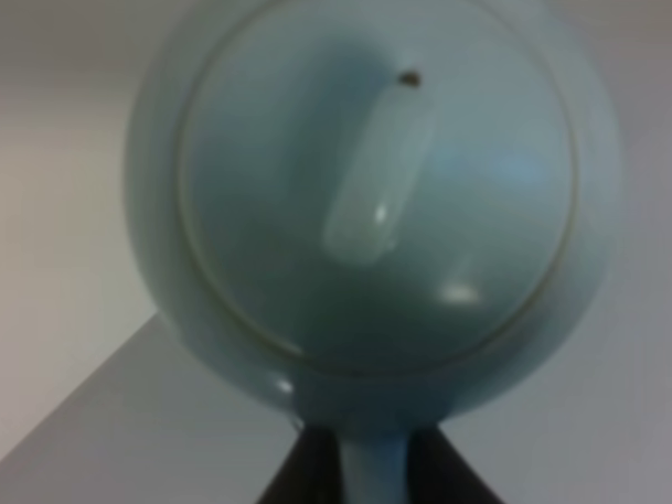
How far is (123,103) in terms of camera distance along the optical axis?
221 millimetres

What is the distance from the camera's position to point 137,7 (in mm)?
194

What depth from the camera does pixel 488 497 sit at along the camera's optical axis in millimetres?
86

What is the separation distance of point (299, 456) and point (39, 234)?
0.190m

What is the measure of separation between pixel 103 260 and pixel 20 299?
36mm

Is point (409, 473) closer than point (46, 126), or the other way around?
point (409, 473)

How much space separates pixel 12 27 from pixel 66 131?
1.78 inches

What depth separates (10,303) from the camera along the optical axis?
28.2 centimetres

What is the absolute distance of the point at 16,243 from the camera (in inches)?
9.92

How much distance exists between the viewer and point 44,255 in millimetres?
267

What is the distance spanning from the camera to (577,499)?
0.335 meters

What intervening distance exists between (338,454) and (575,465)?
0.266m

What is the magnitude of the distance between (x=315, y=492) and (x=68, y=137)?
171 mm

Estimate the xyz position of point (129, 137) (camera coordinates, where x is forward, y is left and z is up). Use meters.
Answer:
(0.233, 0.071, 0.040)

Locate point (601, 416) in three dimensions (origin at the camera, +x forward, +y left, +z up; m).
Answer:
(0.326, -0.128, -0.079)

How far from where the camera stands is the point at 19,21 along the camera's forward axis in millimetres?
179

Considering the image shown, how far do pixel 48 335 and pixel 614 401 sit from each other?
0.270 meters

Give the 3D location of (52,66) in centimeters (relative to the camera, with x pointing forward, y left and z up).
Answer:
(19.6, 8.1, 5.3)

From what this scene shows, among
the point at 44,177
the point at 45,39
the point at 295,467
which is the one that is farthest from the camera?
the point at 44,177

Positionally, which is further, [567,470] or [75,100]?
[567,470]

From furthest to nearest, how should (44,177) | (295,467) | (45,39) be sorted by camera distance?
(44,177)
(45,39)
(295,467)

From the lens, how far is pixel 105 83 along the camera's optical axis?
0.692 feet

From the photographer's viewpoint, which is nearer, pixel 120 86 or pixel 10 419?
pixel 120 86
